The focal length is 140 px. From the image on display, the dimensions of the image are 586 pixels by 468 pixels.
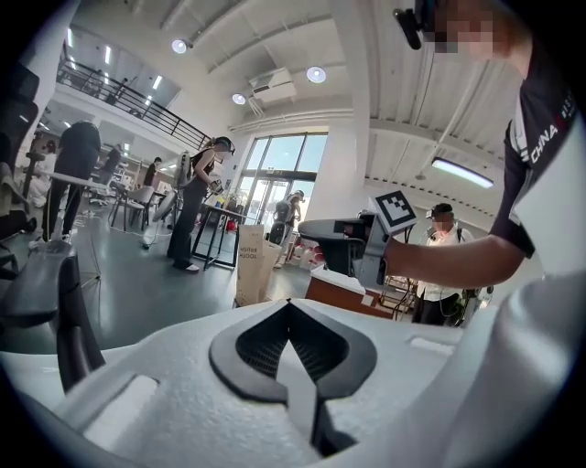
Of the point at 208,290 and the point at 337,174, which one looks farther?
the point at 337,174

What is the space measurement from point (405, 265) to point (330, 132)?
491.4 cm

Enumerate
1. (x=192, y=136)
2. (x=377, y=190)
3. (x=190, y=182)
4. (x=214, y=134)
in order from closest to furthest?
(x=190, y=182)
(x=377, y=190)
(x=192, y=136)
(x=214, y=134)

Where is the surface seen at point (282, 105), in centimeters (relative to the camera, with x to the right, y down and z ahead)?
(-29.1, -500.8, 437.1)

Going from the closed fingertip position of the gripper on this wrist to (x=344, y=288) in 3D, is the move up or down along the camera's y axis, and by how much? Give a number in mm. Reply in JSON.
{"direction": "down", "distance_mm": 354}

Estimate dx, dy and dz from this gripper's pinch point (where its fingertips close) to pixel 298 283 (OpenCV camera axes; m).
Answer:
(0.135, 0.781, 1.985)

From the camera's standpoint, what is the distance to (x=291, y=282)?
204.8 cm

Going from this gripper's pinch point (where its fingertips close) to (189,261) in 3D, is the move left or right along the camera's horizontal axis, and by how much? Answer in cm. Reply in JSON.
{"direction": "left", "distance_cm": 109.6}

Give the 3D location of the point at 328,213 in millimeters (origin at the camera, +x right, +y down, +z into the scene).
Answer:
(1015, -470, 3562)

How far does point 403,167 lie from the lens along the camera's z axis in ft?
7.275

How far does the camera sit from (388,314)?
0.750 metres

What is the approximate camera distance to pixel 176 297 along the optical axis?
81.2 cm

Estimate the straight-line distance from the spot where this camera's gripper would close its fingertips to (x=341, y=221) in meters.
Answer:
0.140

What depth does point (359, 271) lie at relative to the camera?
0.195 metres

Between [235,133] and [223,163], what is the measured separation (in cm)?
169.5

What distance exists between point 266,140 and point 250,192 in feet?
8.273

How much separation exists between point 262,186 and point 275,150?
5.398ft

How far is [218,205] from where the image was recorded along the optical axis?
158.8cm

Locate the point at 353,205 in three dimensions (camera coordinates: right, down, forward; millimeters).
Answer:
(1640, -666, 3324)

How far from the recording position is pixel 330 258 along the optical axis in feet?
0.800

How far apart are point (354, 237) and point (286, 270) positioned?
254.5 centimetres

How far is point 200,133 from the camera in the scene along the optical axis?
429.8 centimetres

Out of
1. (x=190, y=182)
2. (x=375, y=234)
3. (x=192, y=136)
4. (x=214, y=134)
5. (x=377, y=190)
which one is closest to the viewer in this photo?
(x=375, y=234)

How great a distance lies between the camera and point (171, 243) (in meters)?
1.322

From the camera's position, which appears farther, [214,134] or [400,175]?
[214,134]

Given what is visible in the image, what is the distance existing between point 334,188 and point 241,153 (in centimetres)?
439.1

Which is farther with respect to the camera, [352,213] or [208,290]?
[352,213]
